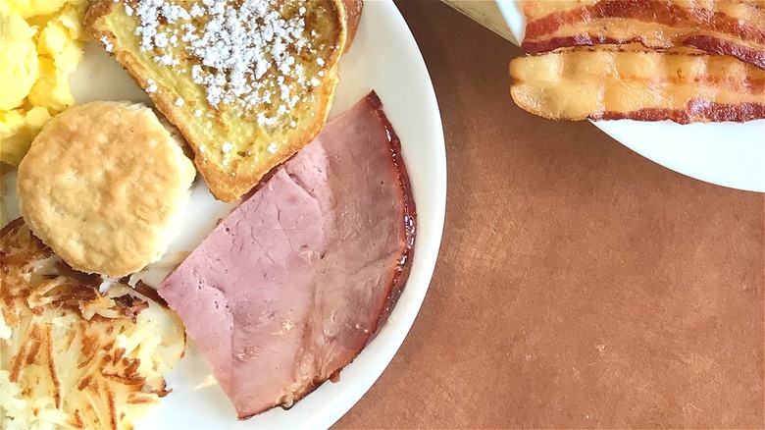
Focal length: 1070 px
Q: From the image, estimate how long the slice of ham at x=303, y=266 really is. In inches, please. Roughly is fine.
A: roughly 5 inches
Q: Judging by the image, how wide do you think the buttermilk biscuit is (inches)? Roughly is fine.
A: roughly 3 inches
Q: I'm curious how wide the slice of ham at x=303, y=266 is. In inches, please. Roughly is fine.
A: roughly 3 inches
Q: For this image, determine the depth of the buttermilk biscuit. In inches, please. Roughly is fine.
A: roughly 17 inches
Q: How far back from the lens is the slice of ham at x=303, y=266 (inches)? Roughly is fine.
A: roughly 18 inches
